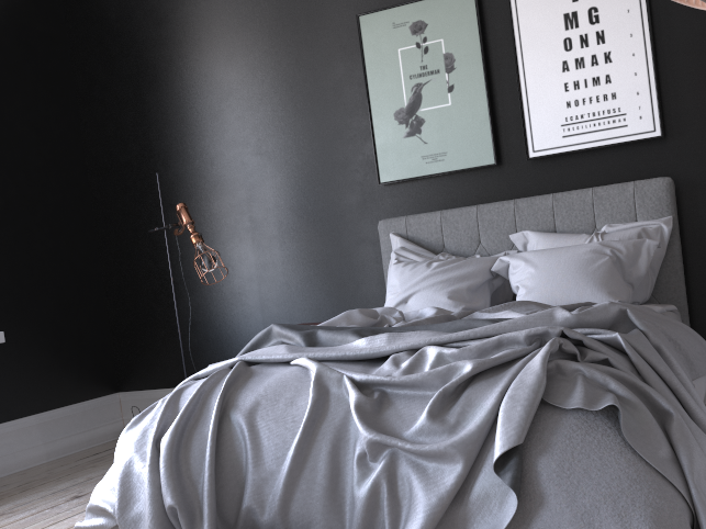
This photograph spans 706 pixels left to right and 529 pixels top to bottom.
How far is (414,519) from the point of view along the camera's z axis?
120 inches

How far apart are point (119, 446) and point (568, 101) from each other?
3.31 meters

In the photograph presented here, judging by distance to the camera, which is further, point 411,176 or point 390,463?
point 411,176

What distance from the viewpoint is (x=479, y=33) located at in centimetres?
587

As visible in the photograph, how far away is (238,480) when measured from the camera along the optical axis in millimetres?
3455

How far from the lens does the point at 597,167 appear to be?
5661 millimetres

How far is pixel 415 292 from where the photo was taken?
538cm

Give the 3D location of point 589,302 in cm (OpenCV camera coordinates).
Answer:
(115, 19, 474)

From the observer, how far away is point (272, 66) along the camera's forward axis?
654cm

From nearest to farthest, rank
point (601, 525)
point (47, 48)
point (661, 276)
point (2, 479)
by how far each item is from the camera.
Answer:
1. point (601, 525)
2. point (661, 276)
3. point (2, 479)
4. point (47, 48)

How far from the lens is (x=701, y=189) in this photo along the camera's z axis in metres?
5.43

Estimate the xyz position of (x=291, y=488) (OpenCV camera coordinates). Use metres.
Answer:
(-0.21, 0.77, 3.32)

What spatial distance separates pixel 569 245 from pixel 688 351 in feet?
3.99

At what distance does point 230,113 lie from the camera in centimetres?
670

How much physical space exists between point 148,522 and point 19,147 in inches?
157

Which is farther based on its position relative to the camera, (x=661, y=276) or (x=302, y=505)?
(x=661, y=276)

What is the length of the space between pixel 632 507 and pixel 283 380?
4.64 ft

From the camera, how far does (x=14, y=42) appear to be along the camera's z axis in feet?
22.2

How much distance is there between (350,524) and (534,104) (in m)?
3.28

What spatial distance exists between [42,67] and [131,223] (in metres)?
1.24

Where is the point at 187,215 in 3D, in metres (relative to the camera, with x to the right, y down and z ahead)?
(-1.02, -0.30, 6.03)

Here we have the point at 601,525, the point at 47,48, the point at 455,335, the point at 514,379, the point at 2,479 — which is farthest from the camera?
the point at 47,48

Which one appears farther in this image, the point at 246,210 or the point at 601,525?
the point at 246,210
